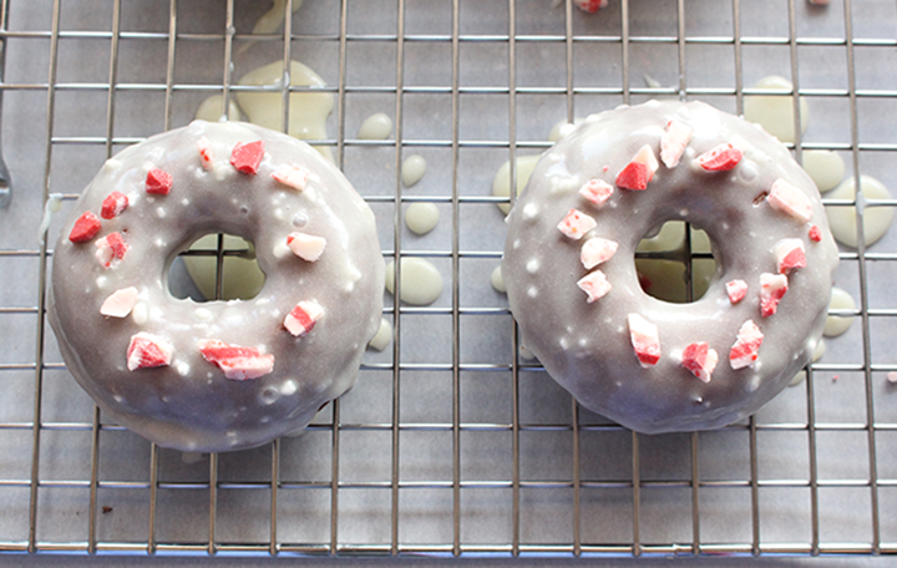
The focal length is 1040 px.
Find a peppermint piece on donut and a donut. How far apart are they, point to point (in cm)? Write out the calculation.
Peppermint piece on donut: at (237, 359), depth: about 24.3 cm
Donut: at (604, 278), depth: about 24.7 cm
Gap in the image plane: about 8.9 cm
Depth gap = 24.7 - 24.3 = 0.4 cm
Straight-line distance = sqrt(gap in the image plane^2 + depth gap^2) = sqrt(8.9^2 + 0.4^2) = 8.9 cm
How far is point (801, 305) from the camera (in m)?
0.251
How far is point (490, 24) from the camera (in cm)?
30.0
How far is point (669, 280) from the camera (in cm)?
27.8
